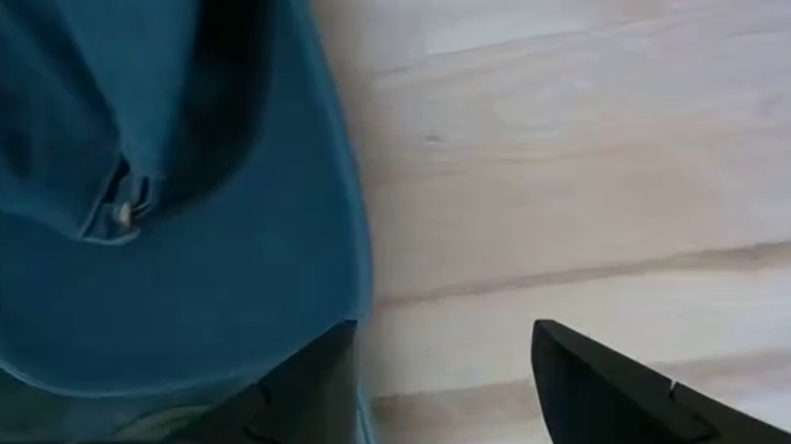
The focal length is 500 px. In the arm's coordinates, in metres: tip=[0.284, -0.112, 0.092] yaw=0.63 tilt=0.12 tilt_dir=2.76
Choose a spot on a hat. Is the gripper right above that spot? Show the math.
Hat: pixel (59, 153)
Spot straight below the gripper: (438, 237)
Offset right in the picture: about -0.133 m
Offset up in the picture: about 0.037 m
Picture right, in the arm's axes = (cos(yaw), sin(yaw)) = (cos(0.63), sin(0.63)) = (0.808, 0.589)
Picture up, in the arm's axes = (-sin(yaw), cos(yaw)) = (-0.589, 0.808)
Move = offset right * picture right + offset up * picture up = -0.133 * (0.808, 0.589) + 0.037 * (-0.589, 0.808) = (-0.129, -0.048) m
New position = tip + move = (0.284, -0.112) + (-0.129, -0.048) = (0.155, -0.160) m
Length of the move = sqrt((-0.129)^2 + (-0.048)^2) = 0.138 m
Lined up (within 0.02 m)? 0.138 >= 0.02, so no
